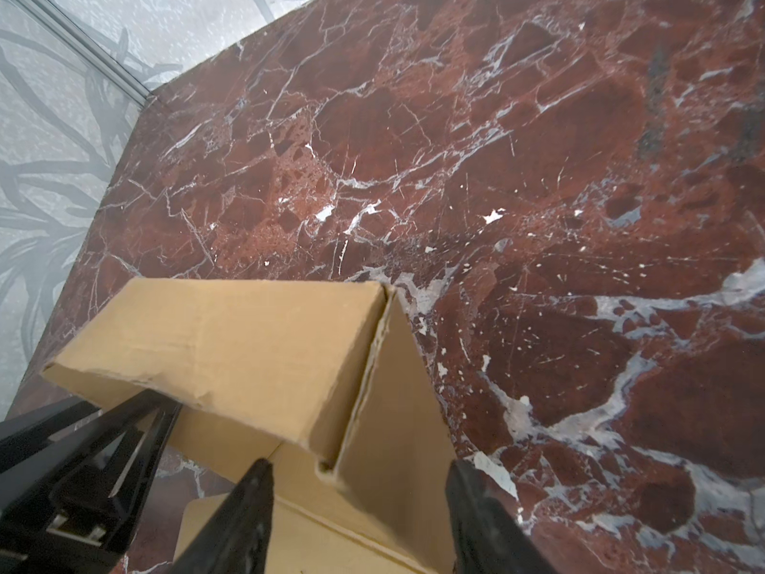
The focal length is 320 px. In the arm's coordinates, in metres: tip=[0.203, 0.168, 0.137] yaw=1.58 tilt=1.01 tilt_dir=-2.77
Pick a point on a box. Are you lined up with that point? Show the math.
Box: pixel (289, 363)
Spot straight below the gripper: (351, 474)
Gap right in the image ≈ -0.012 m
Gap up in the image ≈ 0.028 m
Image right, in the arm's axes = (cos(yaw), sin(yaw)) = (cos(1.58), sin(1.58)) = (-0.009, 1.000)
Image up, in the arm's axes = (-sin(yaw), cos(yaw)) = (-1.000, -0.009)
Move = gap right × image right + gap up × image up = -0.012 × (-0.009, 1.000) + 0.028 × (-1.000, -0.009) = (-0.028, -0.012) m
Target = tip + move = (0.203, 0.168) + (-0.028, -0.012) = (0.175, 0.156) m
Distance to move = √((-0.028)² + (-0.012)²) = 0.030 m
Lined up (within 0.02 m)? 0.030 ≥ 0.02, so no
